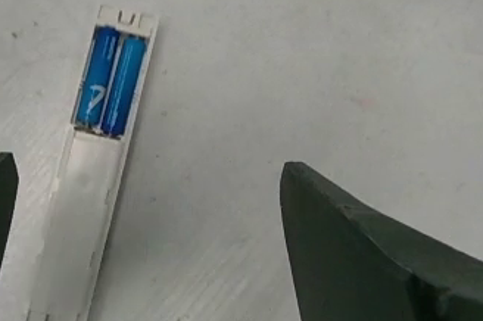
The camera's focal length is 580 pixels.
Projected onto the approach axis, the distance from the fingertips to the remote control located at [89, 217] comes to 3.4 centimeters.
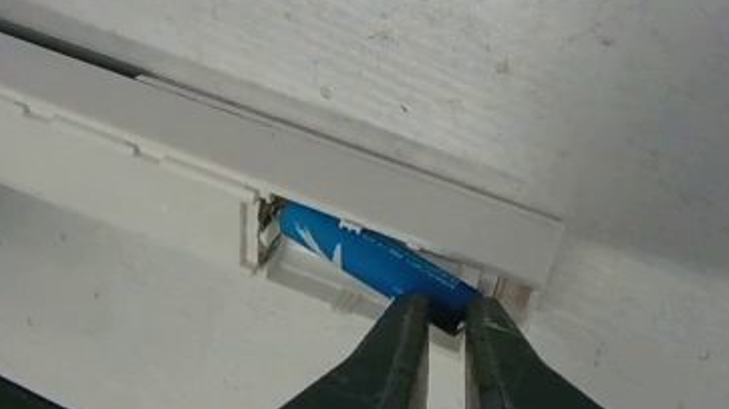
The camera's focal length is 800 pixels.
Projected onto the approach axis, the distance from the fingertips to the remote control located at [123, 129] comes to 3.3 centimeters.
